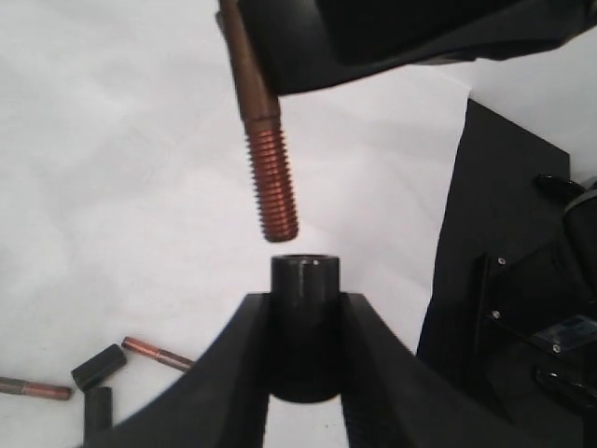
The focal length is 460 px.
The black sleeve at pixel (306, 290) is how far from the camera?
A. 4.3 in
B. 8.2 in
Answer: A. 4.3 in
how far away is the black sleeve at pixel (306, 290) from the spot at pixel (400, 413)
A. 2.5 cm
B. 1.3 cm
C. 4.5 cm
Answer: C. 4.5 cm
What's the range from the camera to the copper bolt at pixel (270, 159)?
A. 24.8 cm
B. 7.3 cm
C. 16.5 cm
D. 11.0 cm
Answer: D. 11.0 cm
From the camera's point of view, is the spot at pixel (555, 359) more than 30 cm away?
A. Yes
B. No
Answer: A. Yes
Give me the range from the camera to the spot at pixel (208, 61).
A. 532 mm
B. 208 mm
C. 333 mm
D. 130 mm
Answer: A. 532 mm
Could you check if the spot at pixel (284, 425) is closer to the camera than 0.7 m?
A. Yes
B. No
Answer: A. Yes
